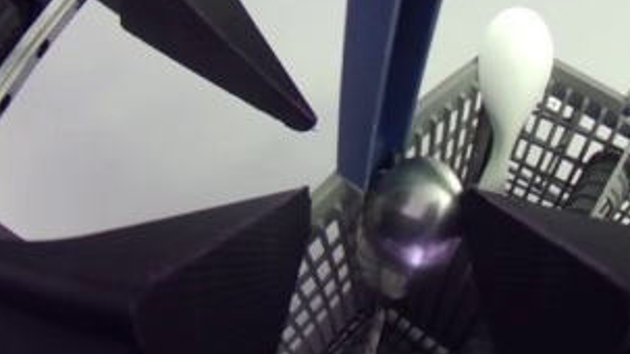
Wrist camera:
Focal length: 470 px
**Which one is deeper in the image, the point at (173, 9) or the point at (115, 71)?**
The point at (115, 71).

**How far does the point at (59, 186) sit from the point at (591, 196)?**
297 mm.

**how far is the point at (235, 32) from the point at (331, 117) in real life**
170 mm.

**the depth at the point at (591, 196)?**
131 mm.

